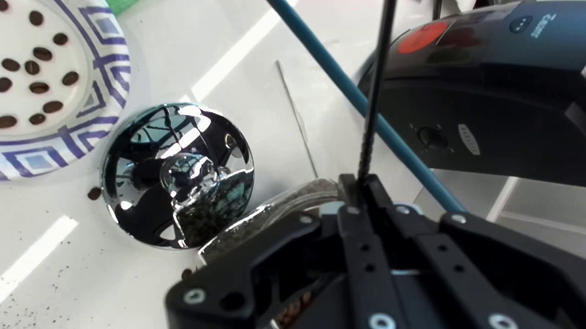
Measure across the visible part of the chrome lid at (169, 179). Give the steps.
True span ≈ 12.6 cm
Edges: (115, 222), (236, 127)
Span in the image = √((236 - 115)² + (222 - 127)²) = 154 px
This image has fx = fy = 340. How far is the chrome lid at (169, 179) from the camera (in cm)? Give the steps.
Distance = focal length · true span / span in the image = 340 · 12.6 / 154 = 27.8 cm
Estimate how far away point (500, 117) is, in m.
0.283
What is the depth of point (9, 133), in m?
0.233
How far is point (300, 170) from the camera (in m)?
0.366
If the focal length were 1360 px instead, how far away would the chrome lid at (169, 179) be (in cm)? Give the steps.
Distance = focal length · true span / span in the image = 1360 · 12.6 / 154 = 111.3 cm
